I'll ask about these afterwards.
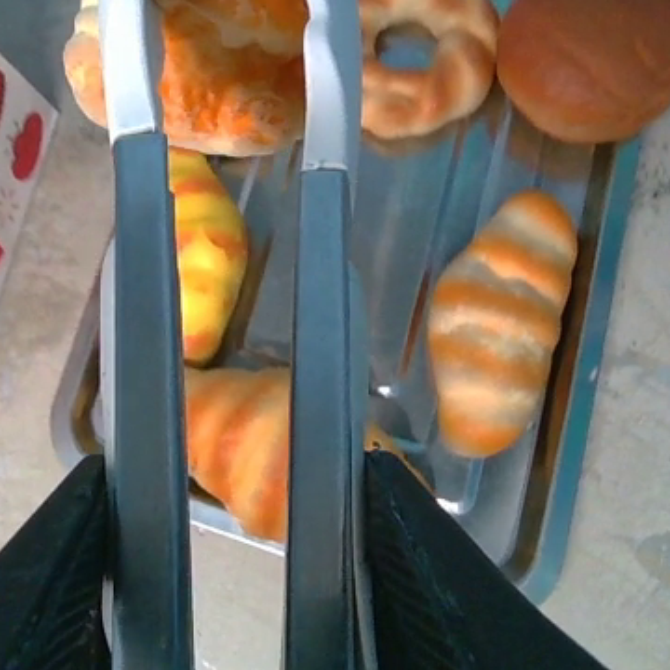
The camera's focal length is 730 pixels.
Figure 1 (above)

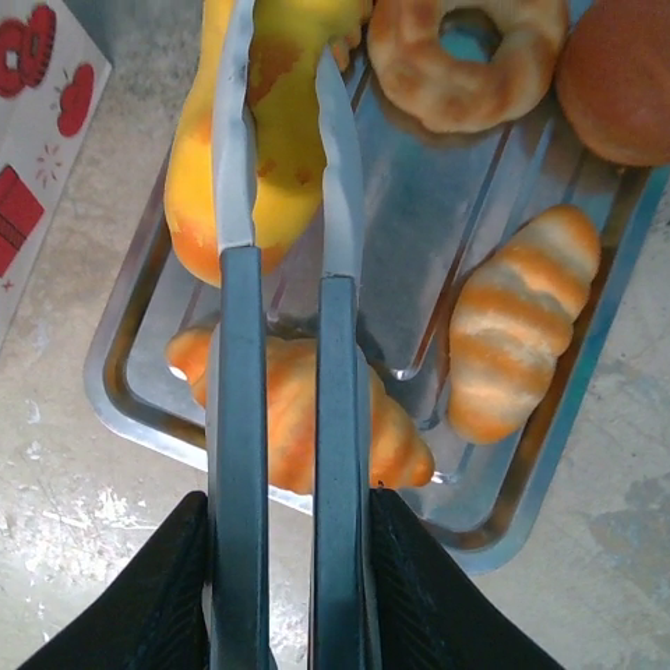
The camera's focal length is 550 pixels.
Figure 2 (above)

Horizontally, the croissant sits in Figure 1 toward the right.
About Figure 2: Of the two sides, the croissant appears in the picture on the right.
